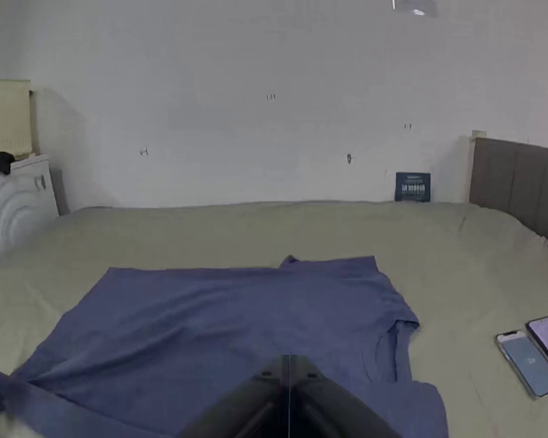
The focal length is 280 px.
- Give me the direct distance from the spot at (492,185) to the spot at (368,117).
1) 0.602 meters 2) 1.297 meters
- 1
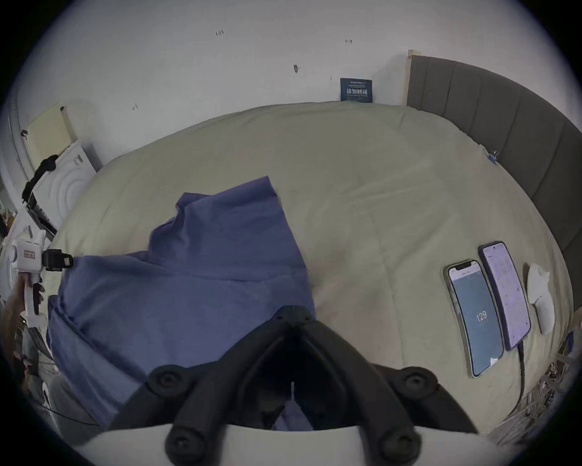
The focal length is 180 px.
- Give me the direct distance from the spot at (187,356) to the spot at (276,278).
1) 0.560 meters 2) 0.132 meters 3) 1.155 meters 4) 0.272 meters
- 2
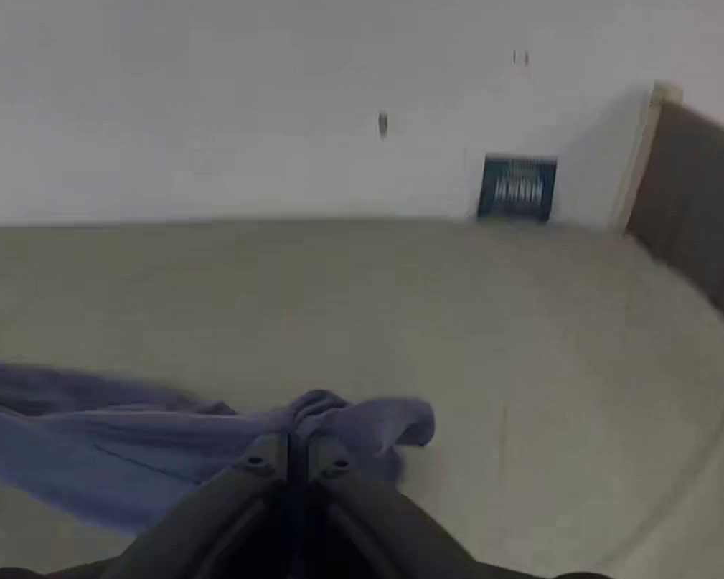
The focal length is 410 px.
- Give me the direct distance from the spot at (336,233) to the spot at (286,52).
1) 0.355 meters 2) 0.726 meters 3) 1.484 meters
- 1
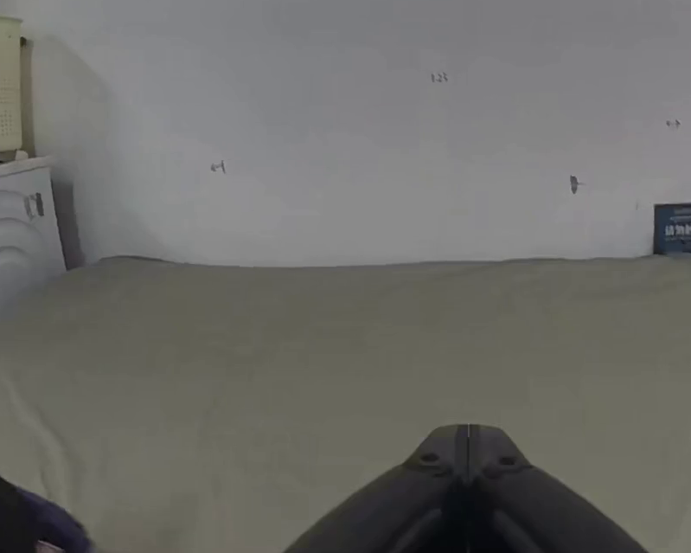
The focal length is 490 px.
- Give me the direct distance from the spot at (148,47) to the spot at (512,401).
1) 0.429 meters 2) 1.398 meters 3) 0.237 meters 4) 0.774 meters
- 2
